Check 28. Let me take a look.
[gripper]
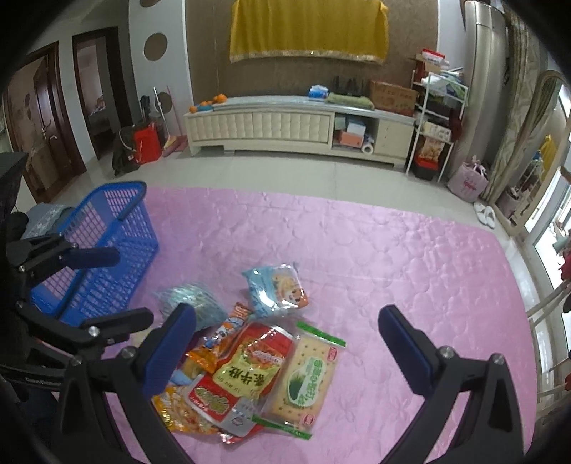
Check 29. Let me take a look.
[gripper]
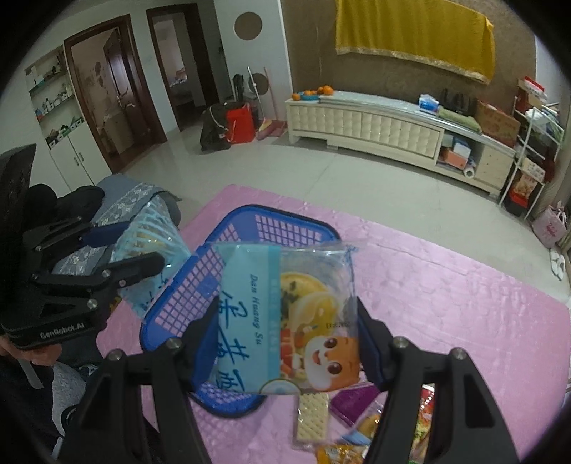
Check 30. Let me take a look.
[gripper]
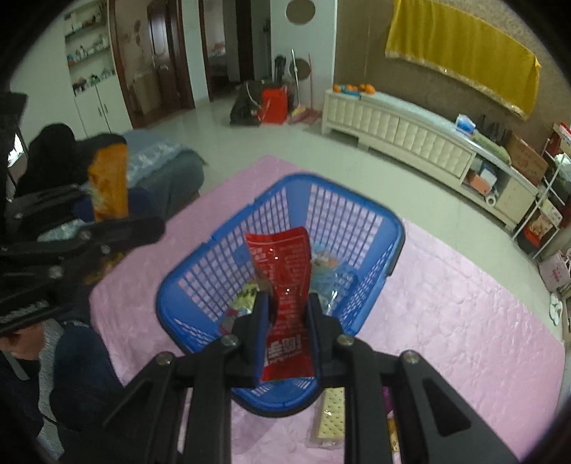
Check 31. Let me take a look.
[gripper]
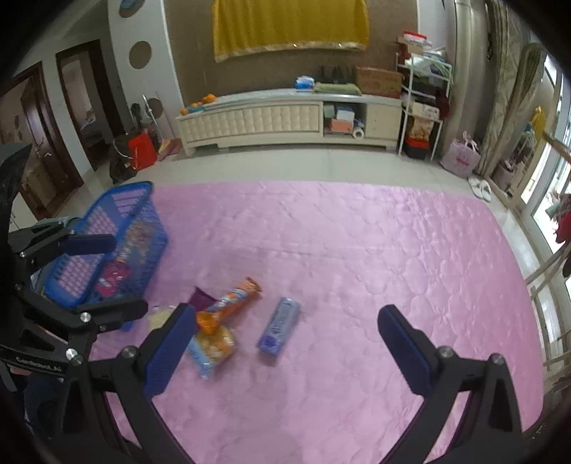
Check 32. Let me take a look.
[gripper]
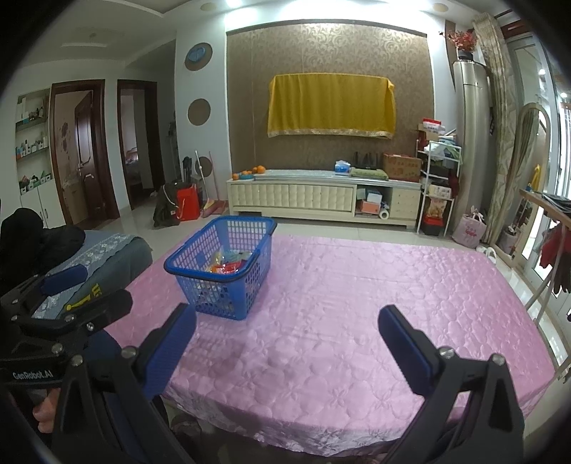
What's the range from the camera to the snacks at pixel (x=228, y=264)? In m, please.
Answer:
Around 0.495 m.
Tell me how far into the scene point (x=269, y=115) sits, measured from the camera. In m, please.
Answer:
Around 1.706 m.
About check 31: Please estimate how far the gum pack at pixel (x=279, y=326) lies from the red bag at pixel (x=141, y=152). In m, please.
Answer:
About 1.978 m, straight-line.
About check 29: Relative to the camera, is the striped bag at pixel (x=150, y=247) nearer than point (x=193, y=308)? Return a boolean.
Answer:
true
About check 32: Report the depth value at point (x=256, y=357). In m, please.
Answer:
I'd say 0.326 m.
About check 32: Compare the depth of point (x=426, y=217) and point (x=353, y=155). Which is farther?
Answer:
Farther: point (x=353, y=155)
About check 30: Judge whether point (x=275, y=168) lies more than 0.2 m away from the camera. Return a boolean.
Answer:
true
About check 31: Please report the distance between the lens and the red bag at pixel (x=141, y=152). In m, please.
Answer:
Around 1.497 m.
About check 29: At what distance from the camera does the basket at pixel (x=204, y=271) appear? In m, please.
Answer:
The depth is 0.305 m.
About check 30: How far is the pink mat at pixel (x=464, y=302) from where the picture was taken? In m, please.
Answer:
Estimated at 0.289 m.
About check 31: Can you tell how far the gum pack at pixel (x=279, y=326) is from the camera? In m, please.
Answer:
0.261 m.
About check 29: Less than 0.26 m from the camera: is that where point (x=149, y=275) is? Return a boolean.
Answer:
true
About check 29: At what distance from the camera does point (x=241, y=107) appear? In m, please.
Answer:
1.539 m from the camera.
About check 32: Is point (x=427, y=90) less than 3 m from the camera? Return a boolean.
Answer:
true
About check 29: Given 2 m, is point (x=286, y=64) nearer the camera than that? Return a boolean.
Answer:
true
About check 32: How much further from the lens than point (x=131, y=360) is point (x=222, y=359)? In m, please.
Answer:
0.259 m, approximately.
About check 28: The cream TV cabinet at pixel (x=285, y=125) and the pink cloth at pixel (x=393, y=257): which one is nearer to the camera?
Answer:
Pretty sure it's the pink cloth.
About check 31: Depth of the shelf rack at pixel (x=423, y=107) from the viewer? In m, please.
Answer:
Depth: 1.030 m.
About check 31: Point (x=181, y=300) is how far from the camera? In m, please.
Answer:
0.312 m from the camera.
